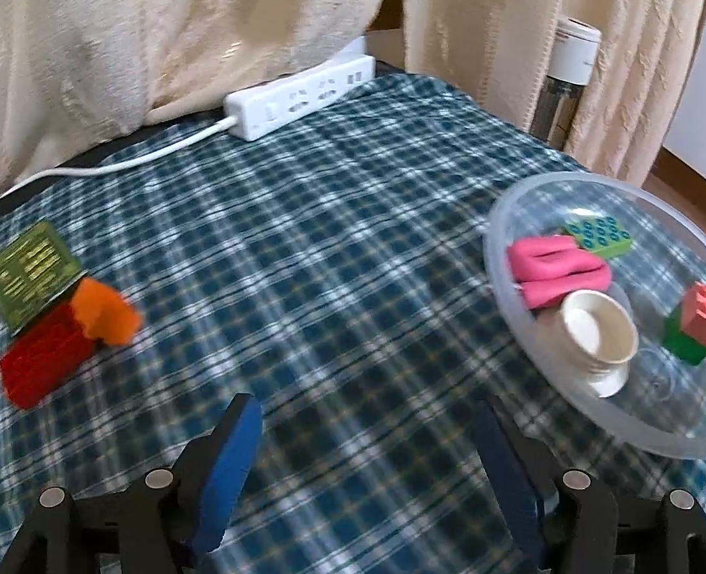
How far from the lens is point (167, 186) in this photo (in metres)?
0.302

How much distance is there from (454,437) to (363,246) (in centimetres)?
13.2

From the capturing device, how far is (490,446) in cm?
9.7

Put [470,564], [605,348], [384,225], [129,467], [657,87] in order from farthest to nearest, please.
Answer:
1. [657,87]
2. [384,225]
3. [605,348]
4. [129,467]
5. [470,564]

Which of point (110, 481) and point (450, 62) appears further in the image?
point (450, 62)

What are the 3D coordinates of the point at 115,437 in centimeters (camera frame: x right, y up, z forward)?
(-12.2, -7.6, 16.3)

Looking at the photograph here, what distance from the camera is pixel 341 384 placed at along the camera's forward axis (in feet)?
0.619

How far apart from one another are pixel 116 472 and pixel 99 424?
0.098 ft

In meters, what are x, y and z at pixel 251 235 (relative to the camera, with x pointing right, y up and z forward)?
(-0.068, 0.035, 0.258)

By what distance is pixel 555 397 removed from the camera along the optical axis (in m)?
0.179

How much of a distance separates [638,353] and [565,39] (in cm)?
49.4

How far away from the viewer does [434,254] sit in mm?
245

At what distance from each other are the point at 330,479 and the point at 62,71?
37.9 cm

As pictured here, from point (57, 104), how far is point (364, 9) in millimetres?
316

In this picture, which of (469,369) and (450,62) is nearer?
(469,369)

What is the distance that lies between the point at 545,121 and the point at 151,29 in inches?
23.12

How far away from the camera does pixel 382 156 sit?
1.068 ft

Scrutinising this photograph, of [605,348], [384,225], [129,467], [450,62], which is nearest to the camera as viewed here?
[129,467]

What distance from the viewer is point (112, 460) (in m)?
0.155

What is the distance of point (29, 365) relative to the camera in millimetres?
164

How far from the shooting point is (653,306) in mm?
220

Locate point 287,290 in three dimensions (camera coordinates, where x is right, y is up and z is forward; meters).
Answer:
(-0.038, -0.002, 0.227)

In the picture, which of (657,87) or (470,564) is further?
(657,87)
